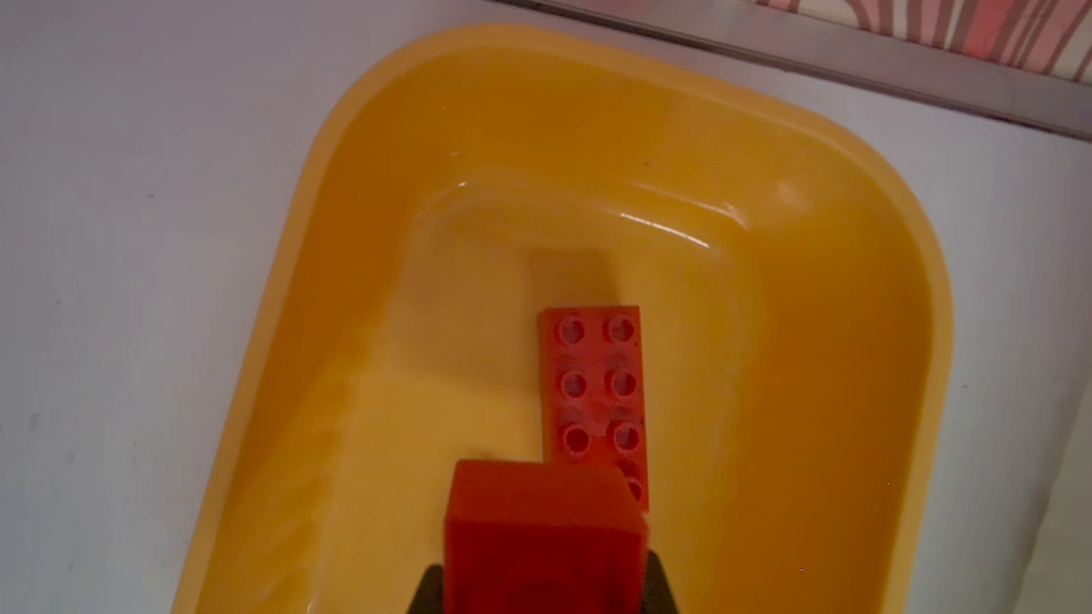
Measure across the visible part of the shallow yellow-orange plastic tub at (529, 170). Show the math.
Physical size ≈ 16.5 cm
Edges: (241, 374), (920, 514)
Size in the image = √((920 - 241)² + (514 - 374)²) = 693 px
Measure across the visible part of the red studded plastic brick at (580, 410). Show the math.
Physical size ≈ 3.2 cm
Edges: (543, 412), (644, 407)
Size in the image = √((644 - 543)² + (412 - 407)²) = 101 px
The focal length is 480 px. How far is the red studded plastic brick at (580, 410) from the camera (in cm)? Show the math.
Distance from the camera = focal length · physical size / size in the image = 480 · 3.2 / 101 = 15.2 cm
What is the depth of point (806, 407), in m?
0.152
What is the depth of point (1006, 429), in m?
0.184
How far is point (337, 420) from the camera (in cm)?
16.8
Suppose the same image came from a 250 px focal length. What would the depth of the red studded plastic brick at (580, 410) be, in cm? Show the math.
Distance from the camera = focal length · physical size / size in the image = 250 · 3.2 / 101 = 7.9 cm
